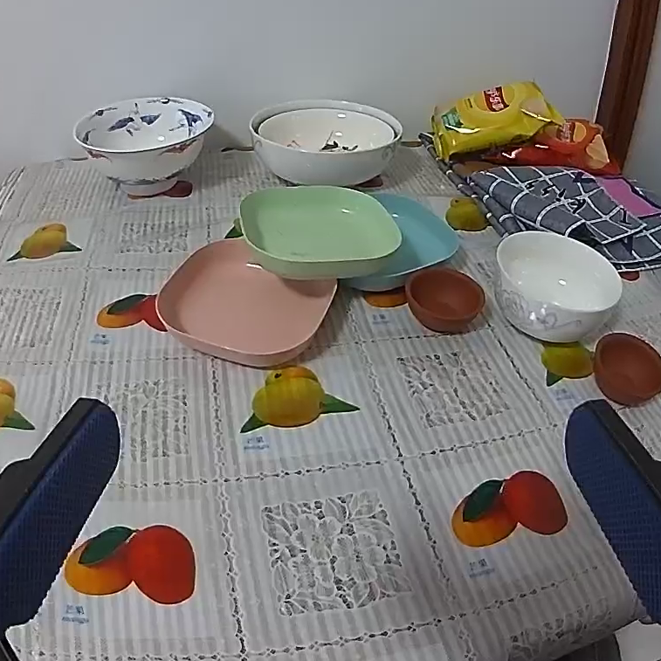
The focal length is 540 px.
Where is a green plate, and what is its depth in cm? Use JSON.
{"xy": [301, 232], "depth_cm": 52.6}
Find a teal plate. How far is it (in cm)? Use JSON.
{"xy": [428, 240], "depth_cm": 56.6}
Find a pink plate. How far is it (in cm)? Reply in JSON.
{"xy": [219, 304], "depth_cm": 47.4}
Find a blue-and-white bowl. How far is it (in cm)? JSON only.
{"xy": [127, 134], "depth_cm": 68.3}
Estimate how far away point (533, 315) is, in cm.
42.8
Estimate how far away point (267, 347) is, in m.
0.43
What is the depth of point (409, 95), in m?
0.80
